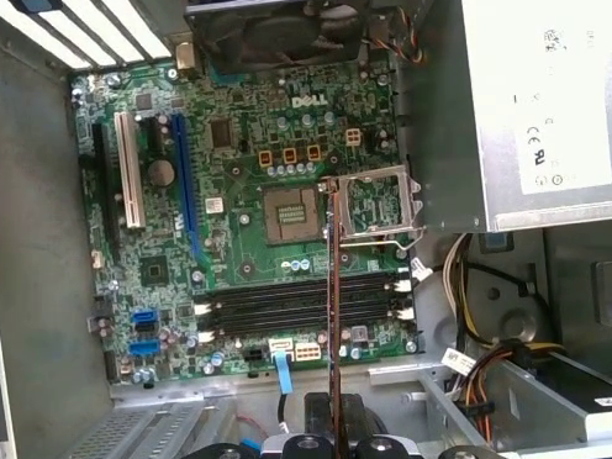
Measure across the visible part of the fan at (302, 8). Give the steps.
Real span ≈ 8.9 cm
Edges: (188, 22), (369, 1)
Span in the image = sqrt((369 - 188)^2 + (22 - 1)^2) = 182 px
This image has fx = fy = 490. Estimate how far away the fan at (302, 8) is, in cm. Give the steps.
Depth = focal length * real span / span in the image = 490 * 8.9 / 182 = 24.0 cm
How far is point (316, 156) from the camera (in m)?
0.364
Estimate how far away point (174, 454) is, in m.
0.287
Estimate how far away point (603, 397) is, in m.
0.249
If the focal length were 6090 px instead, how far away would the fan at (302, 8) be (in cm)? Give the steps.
Depth = focal length * real span / span in the image = 6090 * 8.9 / 182 = 297.8 cm
